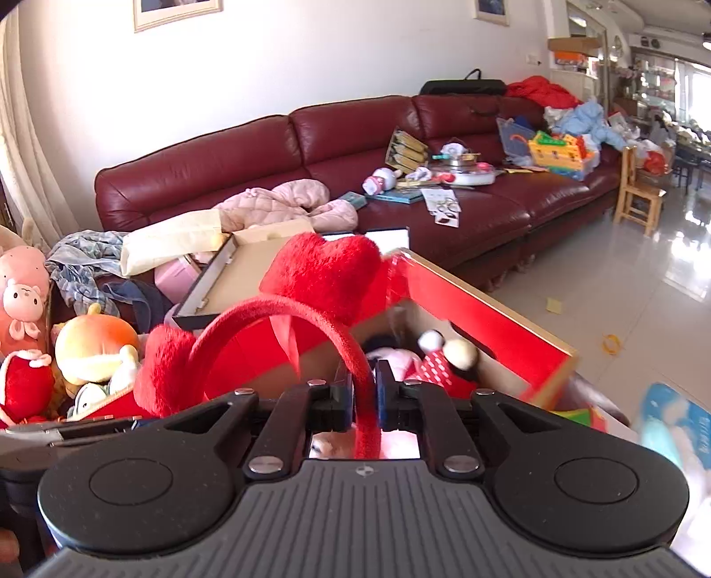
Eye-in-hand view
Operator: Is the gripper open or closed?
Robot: The gripper is nearly closed, with its fingers close together around a fuzzy red band.
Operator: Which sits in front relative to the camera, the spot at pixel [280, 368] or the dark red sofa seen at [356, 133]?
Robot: the spot at pixel [280, 368]
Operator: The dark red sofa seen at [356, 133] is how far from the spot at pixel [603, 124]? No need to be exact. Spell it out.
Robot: two hundred one centimetres
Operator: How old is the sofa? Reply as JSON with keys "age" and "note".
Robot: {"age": null, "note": "The sofa's age can't be told from the photo."}
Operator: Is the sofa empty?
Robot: No, the sofa has many things piled on it.
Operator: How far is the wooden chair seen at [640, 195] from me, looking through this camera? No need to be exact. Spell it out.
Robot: one hundred seventy-nine centimetres
